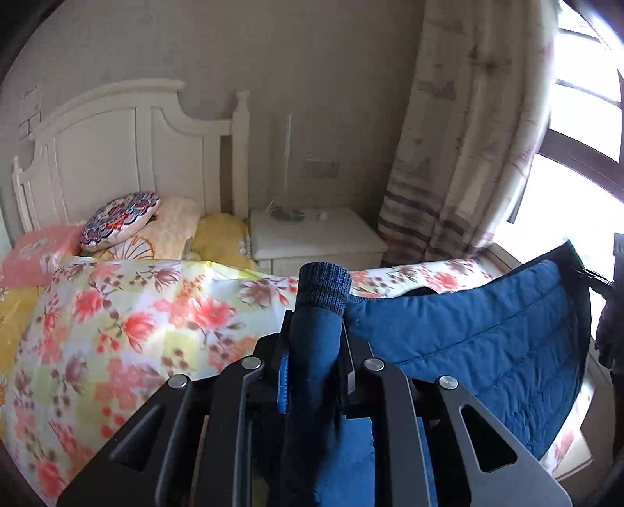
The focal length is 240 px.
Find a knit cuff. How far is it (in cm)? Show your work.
Position in the image: (323, 287)
Endpoints: (321, 308), (327, 262)
Span in pixels = √((327 − 321)² + (308 − 262)²) = 46 px
Real span ≈ 2.1 cm
Distance from the camera = focal length × real span / span in pixels = 240 × 2.1 / 46 = 11.0 cm
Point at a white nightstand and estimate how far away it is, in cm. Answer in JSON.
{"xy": [312, 238], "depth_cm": 92.3}
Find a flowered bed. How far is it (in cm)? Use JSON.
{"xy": [137, 324], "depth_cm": 26.7}
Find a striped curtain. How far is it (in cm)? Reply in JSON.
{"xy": [449, 176], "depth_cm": 76.7}
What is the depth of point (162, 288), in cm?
34.2
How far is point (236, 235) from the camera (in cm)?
89.9
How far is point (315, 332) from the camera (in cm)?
8.9
